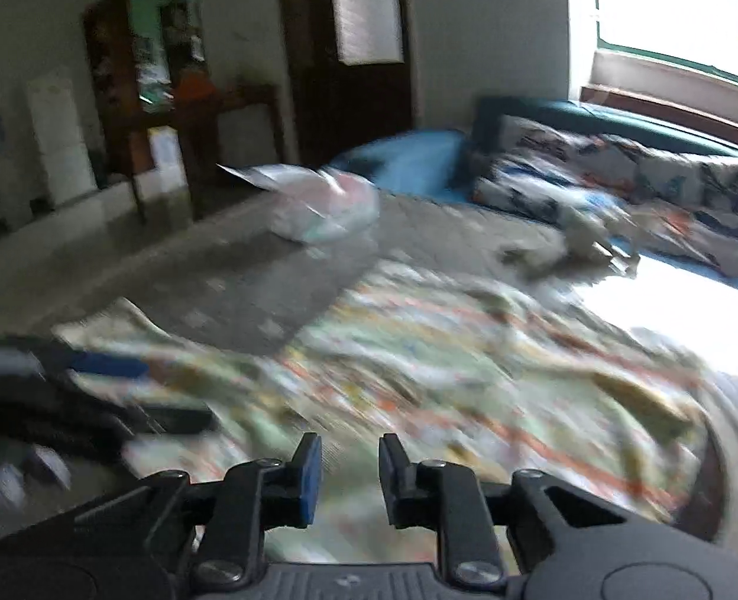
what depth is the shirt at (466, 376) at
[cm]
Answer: 32 cm
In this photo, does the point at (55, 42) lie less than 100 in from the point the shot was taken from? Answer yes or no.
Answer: no
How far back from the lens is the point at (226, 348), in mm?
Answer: 373 mm
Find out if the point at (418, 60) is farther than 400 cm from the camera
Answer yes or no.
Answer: no
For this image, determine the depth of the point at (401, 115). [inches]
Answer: 87 in
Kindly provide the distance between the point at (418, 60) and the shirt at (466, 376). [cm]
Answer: 199 cm
